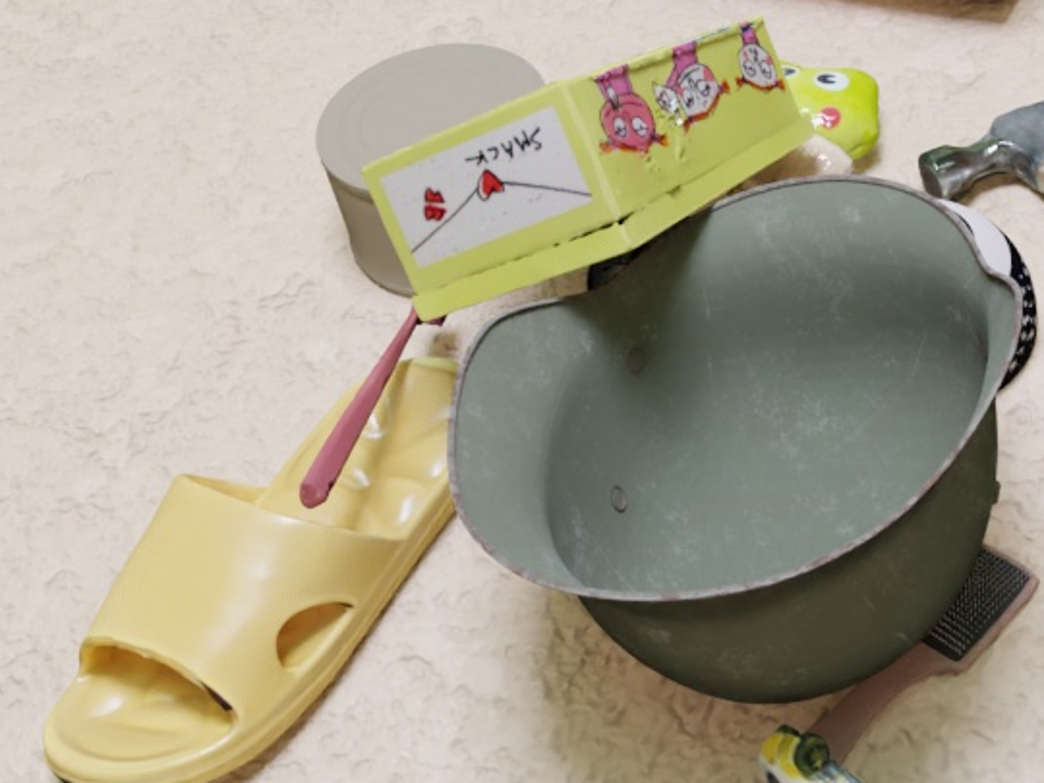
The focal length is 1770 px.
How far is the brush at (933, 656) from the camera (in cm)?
75.6
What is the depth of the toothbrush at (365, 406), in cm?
82.6
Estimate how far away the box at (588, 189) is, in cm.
84.1
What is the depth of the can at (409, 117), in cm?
95.2
